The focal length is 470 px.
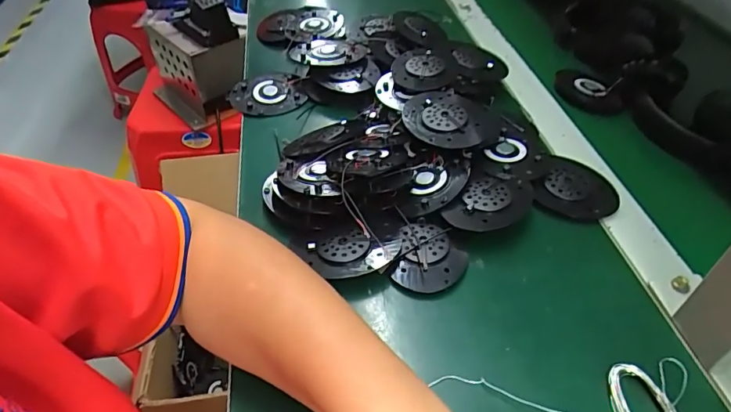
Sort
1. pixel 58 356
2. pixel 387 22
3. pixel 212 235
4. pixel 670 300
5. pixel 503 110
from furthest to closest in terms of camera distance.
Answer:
pixel 387 22 → pixel 503 110 → pixel 670 300 → pixel 212 235 → pixel 58 356

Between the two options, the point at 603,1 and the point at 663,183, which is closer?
the point at 663,183

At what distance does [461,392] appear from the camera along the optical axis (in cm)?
29.5

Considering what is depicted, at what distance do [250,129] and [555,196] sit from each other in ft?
0.98

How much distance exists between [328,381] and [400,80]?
335 mm

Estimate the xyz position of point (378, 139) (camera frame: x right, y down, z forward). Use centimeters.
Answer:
(1.2, -6.0, 42.5)

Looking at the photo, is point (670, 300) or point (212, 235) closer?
point (212, 235)

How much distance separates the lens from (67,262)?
20.9 centimetres

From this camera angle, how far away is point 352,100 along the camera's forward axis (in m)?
0.49

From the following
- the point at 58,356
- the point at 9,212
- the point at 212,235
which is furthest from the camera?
the point at 212,235

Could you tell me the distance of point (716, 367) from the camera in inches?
11.46

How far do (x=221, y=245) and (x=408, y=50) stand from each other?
32.7 cm

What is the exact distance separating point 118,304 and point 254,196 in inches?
8.91

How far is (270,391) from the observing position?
28.1cm

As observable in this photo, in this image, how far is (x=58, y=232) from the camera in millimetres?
204

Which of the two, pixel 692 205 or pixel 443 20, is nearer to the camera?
pixel 692 205

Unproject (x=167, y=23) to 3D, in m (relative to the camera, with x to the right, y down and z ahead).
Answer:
(-0.373, -0.342, 0.886)

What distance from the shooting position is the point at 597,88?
0.53 m

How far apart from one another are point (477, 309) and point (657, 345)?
0.11 metres

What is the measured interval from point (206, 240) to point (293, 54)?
0.30 m

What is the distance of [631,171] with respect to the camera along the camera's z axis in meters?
0.53

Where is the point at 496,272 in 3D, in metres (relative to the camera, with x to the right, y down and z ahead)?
(0.099, 0.050, 0.354)

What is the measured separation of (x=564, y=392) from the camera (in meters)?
0.29
